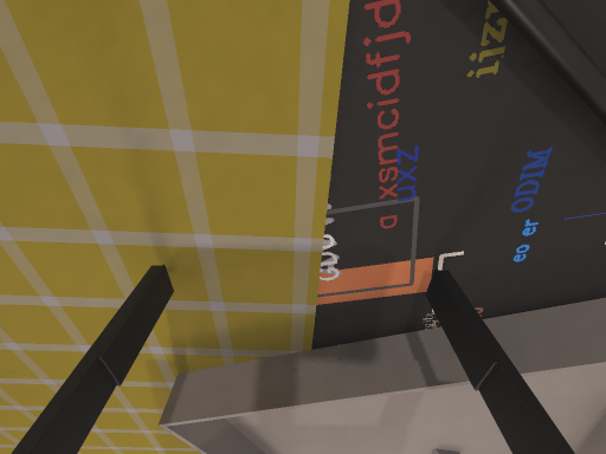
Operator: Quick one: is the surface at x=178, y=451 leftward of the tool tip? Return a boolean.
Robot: True
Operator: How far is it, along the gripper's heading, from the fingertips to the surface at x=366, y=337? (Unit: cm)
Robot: 0.6
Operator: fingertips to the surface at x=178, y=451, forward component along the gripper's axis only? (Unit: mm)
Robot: 8
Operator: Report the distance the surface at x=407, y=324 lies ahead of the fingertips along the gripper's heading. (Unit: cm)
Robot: 0.6
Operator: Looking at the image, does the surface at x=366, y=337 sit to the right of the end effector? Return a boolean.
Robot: True
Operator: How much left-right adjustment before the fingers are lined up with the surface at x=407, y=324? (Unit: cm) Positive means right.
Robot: 4.5
